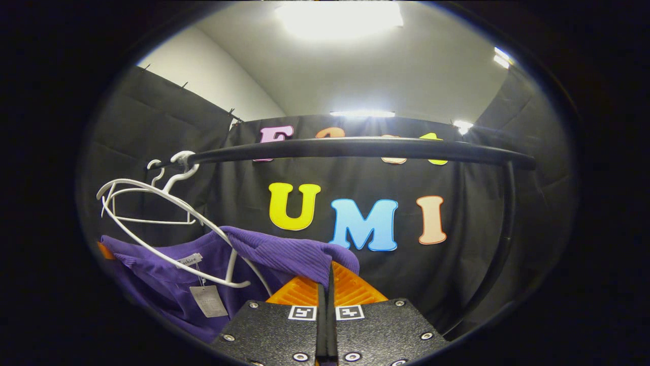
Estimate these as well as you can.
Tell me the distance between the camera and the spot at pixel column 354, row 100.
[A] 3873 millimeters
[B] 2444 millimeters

B

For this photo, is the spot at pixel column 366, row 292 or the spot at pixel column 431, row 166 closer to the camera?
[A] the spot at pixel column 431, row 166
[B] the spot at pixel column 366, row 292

B

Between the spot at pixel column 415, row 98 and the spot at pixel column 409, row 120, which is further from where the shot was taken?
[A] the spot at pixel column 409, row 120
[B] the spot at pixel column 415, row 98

B

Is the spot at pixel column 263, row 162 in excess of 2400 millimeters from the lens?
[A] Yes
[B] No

B

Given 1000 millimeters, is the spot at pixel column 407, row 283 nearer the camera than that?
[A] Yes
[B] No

A

